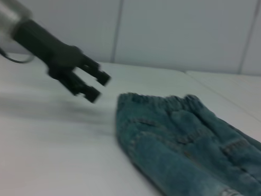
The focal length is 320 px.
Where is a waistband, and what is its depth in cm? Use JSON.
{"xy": [159, 101], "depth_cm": 46.6}
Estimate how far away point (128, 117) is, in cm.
43.0
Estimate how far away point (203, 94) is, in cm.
70.3
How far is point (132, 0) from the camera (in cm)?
78.5
